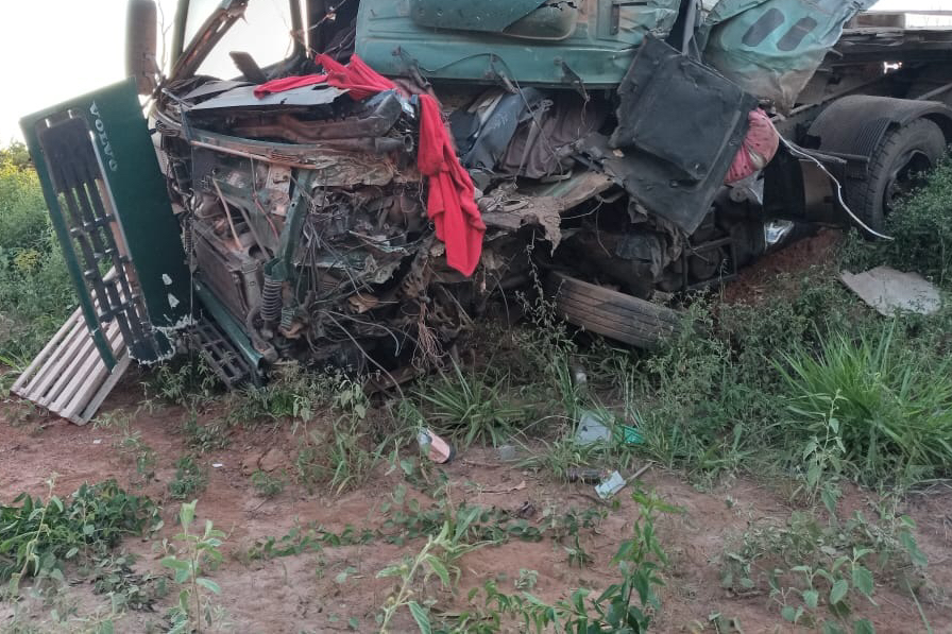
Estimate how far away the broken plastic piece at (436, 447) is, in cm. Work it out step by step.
Edge pixels: (417, 429), (451, 457)
Actual size: about 21.6 cm
Size in pixels = sqrt((451 - 417)^2 + (457 - 429)^2) = 44 px
Focal length: about 800 px
Depth = focal length * actual size / size in pixels = 800 * 21.6 / 44 = 392.7 cm
